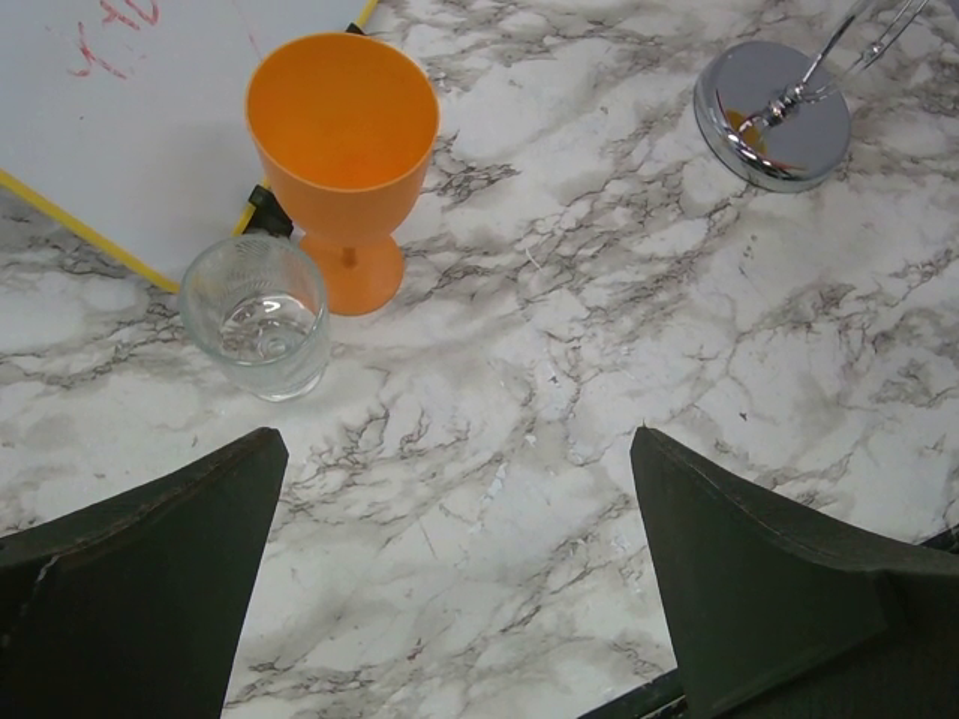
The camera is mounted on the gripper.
State whether the marble lies to the right or left of the orange goblet as seen in the image.
Options: right | left
right
Depth from the camera, the orange goblet as reference: is the marble closer or farther?
Options: farther | closer
farther
with the marble as reference, is the orange goblet up or down in the image
Options: up | down
up
